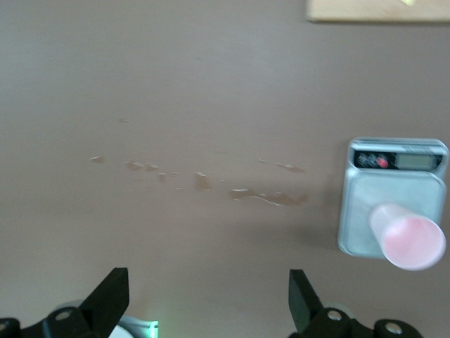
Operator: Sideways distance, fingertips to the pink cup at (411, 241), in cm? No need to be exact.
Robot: Should be 25 centimeters right.
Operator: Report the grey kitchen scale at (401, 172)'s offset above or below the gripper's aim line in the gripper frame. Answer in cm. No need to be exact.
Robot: Move the gripper 4 centimeters up.
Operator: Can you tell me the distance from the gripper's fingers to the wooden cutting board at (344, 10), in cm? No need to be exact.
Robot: The gap is 44 centimeters.
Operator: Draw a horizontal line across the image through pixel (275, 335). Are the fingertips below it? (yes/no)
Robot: No.
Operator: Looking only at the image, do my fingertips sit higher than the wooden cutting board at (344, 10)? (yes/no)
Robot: No.
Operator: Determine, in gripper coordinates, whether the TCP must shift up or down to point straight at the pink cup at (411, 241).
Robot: Move the gripper down.
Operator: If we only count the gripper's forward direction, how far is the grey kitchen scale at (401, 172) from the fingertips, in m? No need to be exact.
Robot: 0.27 meters.
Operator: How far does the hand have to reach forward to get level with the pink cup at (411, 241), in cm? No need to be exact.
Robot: Estimated 18 centimeters.
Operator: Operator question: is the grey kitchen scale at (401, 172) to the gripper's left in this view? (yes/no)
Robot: No
